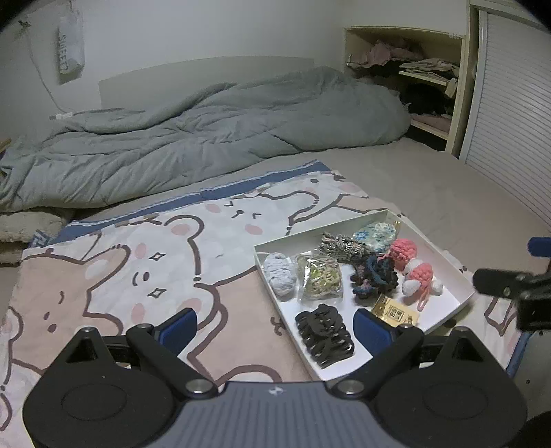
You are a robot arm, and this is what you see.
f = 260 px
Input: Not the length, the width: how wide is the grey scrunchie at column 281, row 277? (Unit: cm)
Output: Approximately 4.8 cm.
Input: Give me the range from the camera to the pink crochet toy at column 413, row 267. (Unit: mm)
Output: Approximately 394 mm.
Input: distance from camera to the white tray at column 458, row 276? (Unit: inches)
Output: Approximately 14.9 in.
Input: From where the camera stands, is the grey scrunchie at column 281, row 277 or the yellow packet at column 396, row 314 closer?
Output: The yellow packet.
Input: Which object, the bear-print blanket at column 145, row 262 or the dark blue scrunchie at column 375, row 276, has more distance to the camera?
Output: The bear-print blanket.
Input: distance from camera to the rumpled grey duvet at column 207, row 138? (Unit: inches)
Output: Approximately 31.8 in.
